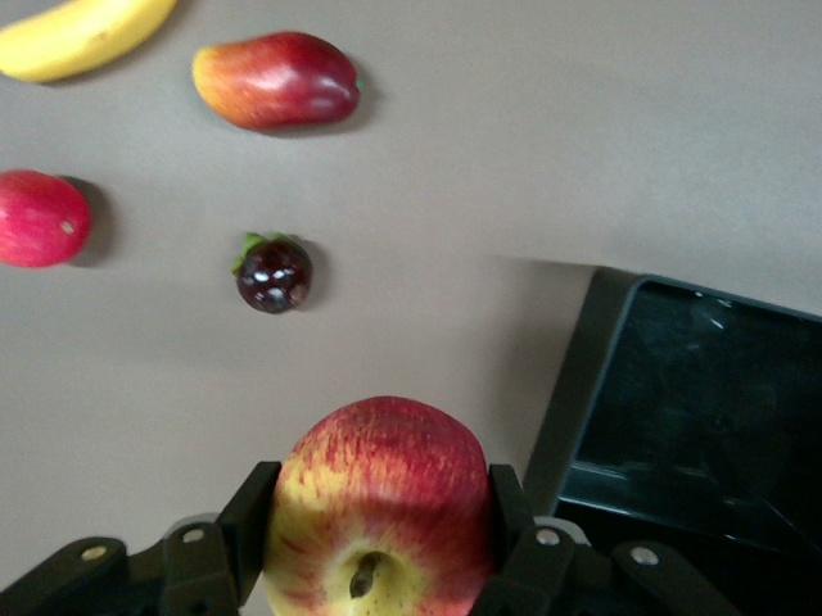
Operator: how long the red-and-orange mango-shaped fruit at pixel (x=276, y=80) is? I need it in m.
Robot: 0.12 m
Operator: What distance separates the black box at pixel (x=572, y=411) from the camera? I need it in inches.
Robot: 15 in
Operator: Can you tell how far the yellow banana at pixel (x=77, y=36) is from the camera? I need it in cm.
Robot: 36 cm
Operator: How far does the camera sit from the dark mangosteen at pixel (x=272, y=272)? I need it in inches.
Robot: 15 in
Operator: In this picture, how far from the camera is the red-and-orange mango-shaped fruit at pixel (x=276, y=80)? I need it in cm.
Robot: 34 cm
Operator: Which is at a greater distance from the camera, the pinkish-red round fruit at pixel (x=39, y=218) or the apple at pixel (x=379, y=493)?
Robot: the pinkish-red round fruit
